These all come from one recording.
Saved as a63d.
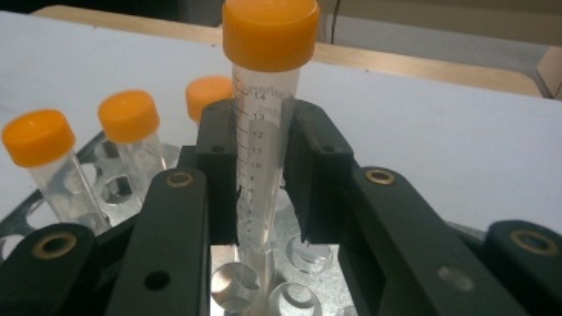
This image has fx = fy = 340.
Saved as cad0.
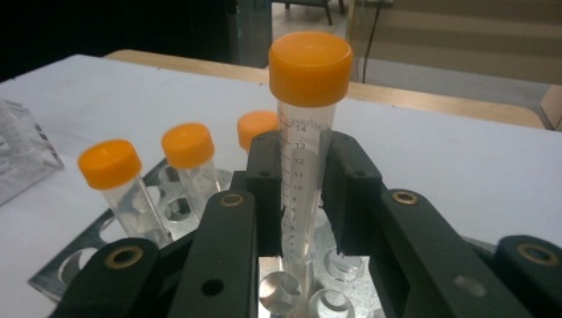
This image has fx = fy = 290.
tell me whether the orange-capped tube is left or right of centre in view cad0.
left
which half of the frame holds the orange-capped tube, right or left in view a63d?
left
